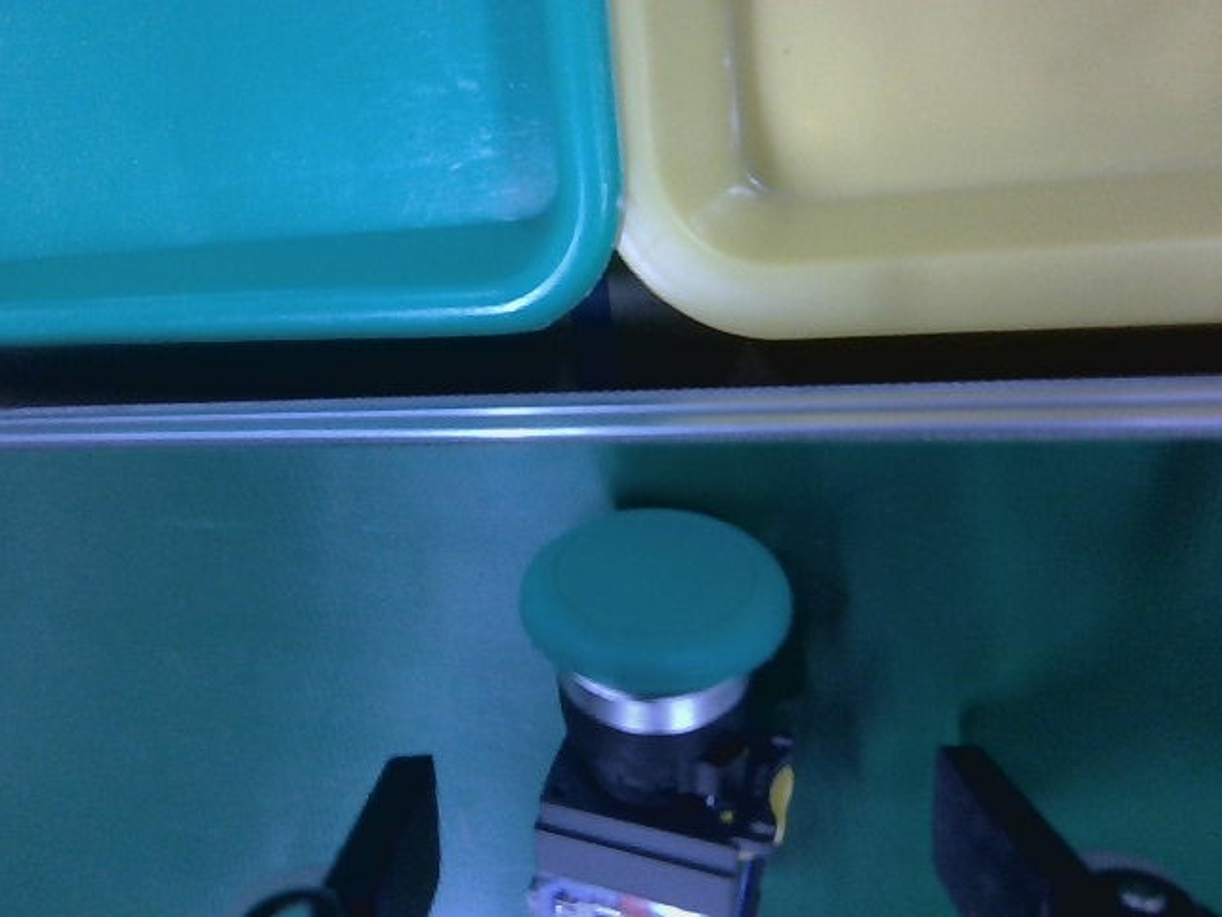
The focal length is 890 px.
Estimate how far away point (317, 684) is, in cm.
18.5
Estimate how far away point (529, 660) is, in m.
0.17
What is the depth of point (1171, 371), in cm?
15.6
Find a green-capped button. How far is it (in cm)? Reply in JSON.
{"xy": [655, 602], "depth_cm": 13.3}
